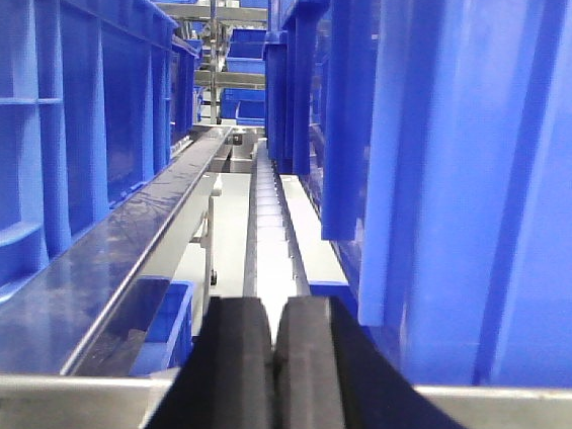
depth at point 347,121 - 26 cm
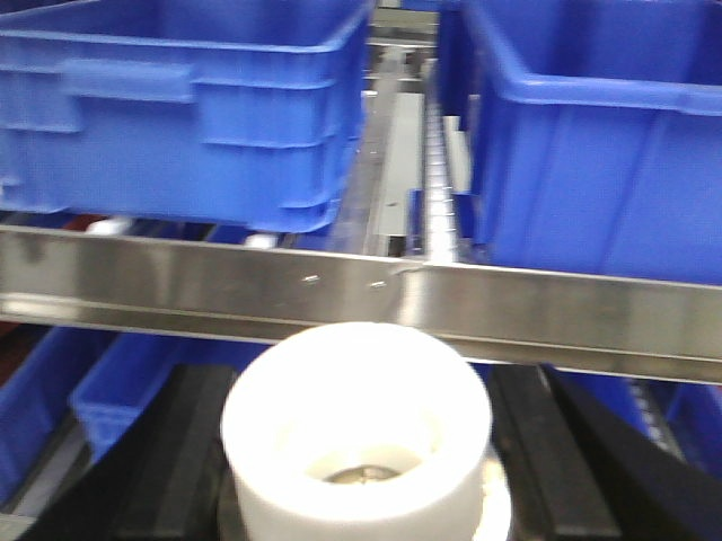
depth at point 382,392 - 11 cm
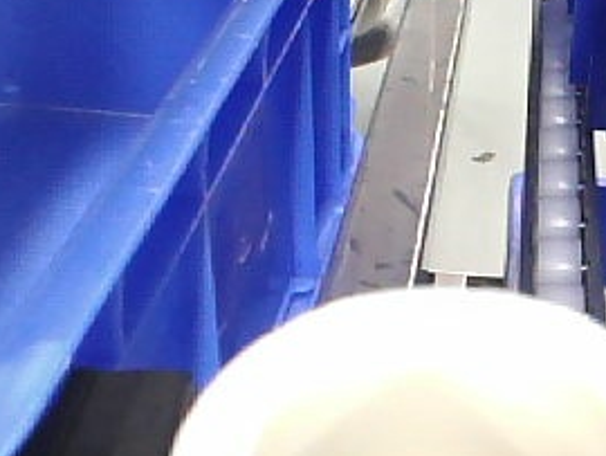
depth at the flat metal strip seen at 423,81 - 64 cm
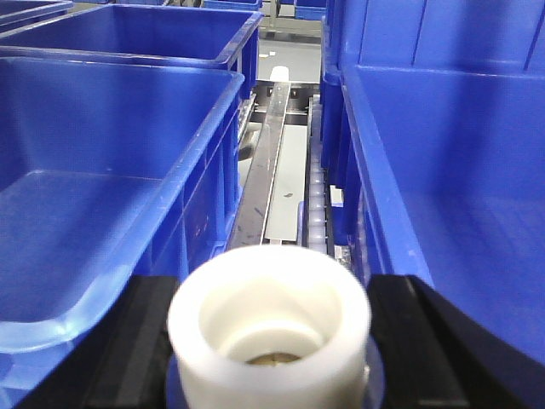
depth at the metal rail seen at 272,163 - 66 cm
